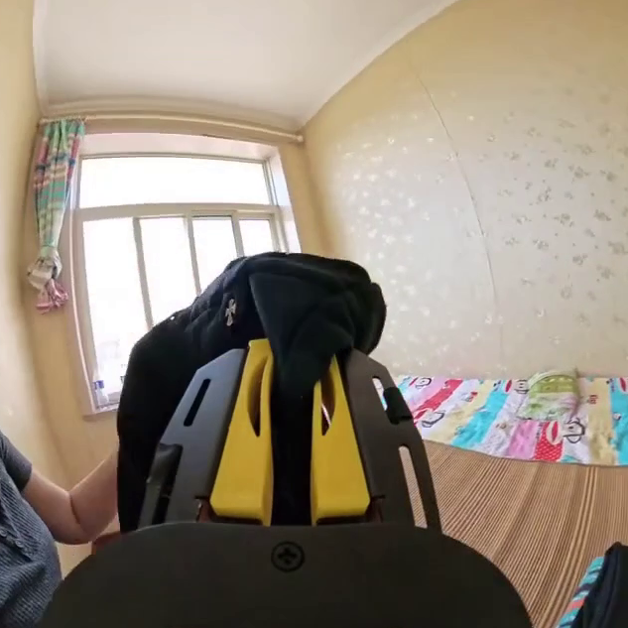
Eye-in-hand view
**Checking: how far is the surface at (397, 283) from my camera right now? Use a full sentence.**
Looking through the camera, the surface at (397, 283) is about 2.06 m away.

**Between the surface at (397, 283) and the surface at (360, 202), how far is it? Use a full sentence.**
The direct distance between the surface at (360, 202) and the surface at (397, 283) works out to 0.76 m.

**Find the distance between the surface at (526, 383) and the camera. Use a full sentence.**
The camera is separated from the surface at (526, 383) by 1.27 m.

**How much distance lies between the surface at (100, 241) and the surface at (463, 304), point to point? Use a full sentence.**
Going straight from the surface at (100, 241) to the surface at (463, 304) covers 2.67 m.

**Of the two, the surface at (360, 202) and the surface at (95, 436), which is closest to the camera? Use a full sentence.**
Looking at the surface at (360, 202) and the surface at (95, 436), the camera sits closer to the surface at (95, 436).

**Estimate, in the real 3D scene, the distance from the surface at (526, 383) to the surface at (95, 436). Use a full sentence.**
A string stretched from the surface at (526, 383) to the surface at (95, 436) would measure 2.74 m.

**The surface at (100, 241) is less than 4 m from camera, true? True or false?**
True.

